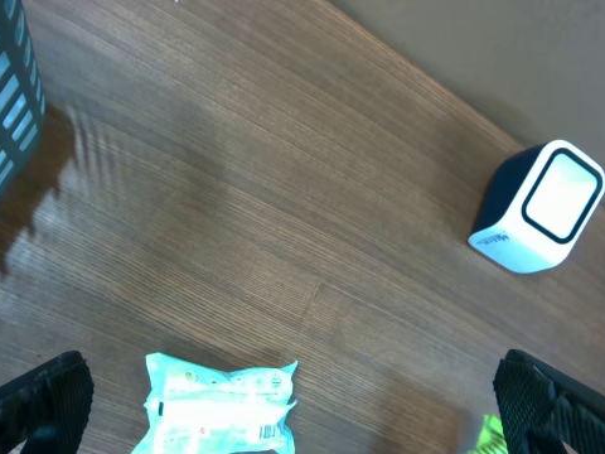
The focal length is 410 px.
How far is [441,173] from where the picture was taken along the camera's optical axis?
1.521 ft

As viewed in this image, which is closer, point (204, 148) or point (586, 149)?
point (204, 148)

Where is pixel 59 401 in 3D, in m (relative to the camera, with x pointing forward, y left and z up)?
(0.082, 0.050, -0.036)

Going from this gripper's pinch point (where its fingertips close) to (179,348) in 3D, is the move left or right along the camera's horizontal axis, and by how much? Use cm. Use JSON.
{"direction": "left", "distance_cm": 10.1}

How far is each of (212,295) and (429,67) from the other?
35.7 cm

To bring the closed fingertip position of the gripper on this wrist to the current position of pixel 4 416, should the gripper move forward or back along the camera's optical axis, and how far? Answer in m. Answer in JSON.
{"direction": "back", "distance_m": 0.028}

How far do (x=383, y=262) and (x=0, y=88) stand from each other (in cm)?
34.0

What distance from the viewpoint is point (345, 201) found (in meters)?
0.417

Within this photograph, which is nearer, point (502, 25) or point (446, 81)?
point (502, 25)

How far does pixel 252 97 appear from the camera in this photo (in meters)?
0.403

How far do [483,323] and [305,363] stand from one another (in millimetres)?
209

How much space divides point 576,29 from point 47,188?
48.4 centimetres

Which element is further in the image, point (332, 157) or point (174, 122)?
point (332, 157)

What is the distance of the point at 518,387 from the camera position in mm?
87

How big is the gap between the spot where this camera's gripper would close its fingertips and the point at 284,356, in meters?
0.287

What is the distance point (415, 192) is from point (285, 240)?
159 mm

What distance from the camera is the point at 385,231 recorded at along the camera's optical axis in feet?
1.399

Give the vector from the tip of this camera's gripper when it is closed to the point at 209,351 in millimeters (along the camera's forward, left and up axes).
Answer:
(254, 77, -72)

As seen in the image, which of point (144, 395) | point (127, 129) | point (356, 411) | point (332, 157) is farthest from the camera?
point (332, 157)

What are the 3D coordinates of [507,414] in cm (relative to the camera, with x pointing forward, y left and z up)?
(9.2, -4.6, -4.2)

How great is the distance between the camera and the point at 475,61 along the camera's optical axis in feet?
1.464

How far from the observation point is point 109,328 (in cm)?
32.6

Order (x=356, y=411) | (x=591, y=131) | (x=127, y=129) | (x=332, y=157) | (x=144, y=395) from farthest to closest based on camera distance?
(x=591, y=131), (x=332, y=157), (x=356, y=411), (x=127, y=129), (x=144, y=395)

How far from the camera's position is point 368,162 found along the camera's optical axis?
1.426 ft

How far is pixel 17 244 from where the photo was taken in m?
0.314

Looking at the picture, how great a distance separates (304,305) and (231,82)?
227 mm

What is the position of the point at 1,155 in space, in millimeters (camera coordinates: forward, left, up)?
(279, 209, 50)
